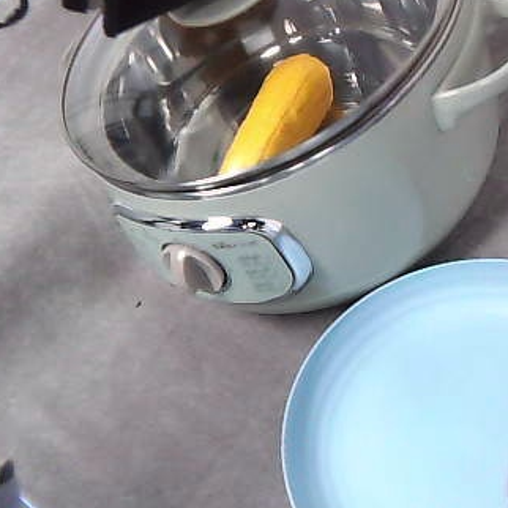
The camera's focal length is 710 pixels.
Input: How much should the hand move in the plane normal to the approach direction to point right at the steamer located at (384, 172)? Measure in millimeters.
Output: 58mm to the right, 23mm up
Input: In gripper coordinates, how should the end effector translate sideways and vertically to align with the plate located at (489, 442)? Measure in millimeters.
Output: 116mm to the right, 112mm down
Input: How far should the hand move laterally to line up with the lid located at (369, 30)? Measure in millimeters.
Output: 66mm to the right
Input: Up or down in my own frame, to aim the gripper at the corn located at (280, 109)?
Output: Up
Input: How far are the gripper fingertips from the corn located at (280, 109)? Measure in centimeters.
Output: Approx. 35.2cm
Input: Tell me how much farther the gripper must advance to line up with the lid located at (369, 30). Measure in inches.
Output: Approx. 15.8in
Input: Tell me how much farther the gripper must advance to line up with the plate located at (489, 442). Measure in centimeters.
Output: Approx. 21.5cm
